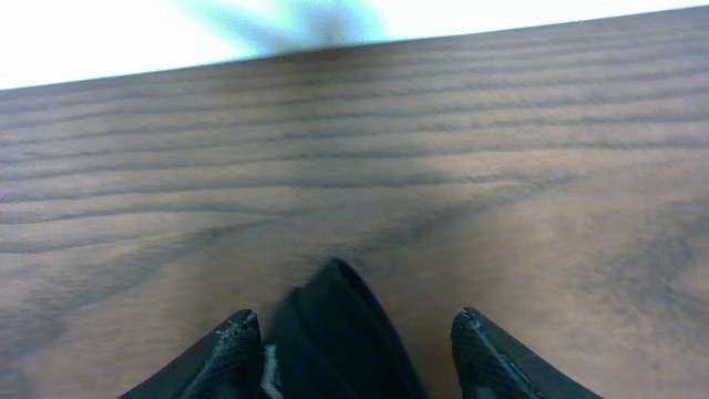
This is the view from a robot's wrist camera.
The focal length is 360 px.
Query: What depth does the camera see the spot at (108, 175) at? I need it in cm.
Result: ~12.3 cm
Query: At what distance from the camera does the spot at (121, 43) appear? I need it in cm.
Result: ~12.5 cm
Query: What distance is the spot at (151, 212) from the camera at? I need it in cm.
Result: ~11.9 cm
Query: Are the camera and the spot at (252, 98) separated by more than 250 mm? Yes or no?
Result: no
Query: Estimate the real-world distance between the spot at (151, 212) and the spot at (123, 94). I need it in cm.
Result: ~5.0 cm
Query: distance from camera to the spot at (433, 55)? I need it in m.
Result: ~0.140 m
